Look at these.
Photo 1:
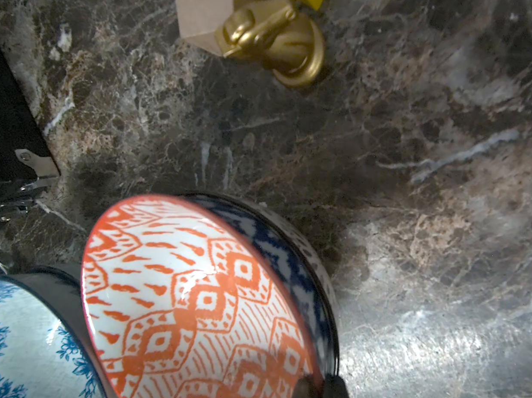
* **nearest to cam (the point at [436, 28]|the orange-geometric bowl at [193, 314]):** the point at [436, 28]
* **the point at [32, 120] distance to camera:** 260 mm
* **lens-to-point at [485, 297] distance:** 123 mm
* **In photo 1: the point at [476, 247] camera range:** 123 mm
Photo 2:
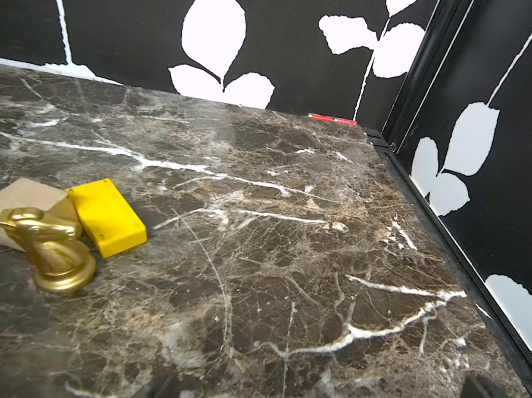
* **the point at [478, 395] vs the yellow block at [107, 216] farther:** the yellow block at [107, 216]
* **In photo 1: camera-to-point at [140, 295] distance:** 151 mm
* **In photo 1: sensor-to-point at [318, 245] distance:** 162 mm
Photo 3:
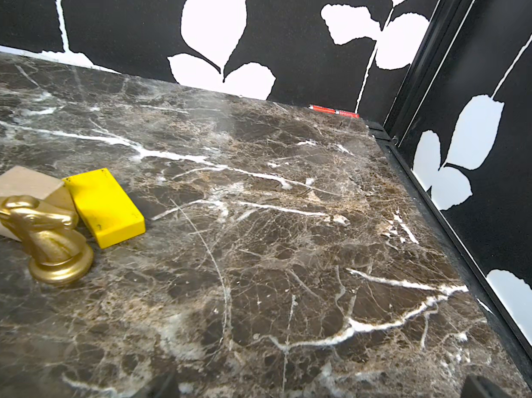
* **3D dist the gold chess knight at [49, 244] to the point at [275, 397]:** 145 mm
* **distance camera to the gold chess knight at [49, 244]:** 177 mm
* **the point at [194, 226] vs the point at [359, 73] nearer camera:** the point at [194, 226]
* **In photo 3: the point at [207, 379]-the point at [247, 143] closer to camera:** the point at [207, 379]
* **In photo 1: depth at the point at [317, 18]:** 147 mm
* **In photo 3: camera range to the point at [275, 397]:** 156 mm
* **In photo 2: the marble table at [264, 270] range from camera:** 224 mm
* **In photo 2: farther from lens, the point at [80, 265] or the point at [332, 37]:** the point at [332, 37]
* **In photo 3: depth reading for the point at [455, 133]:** 358 mm
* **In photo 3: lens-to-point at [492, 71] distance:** 316 mm
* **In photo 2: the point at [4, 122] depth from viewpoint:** 306 mm
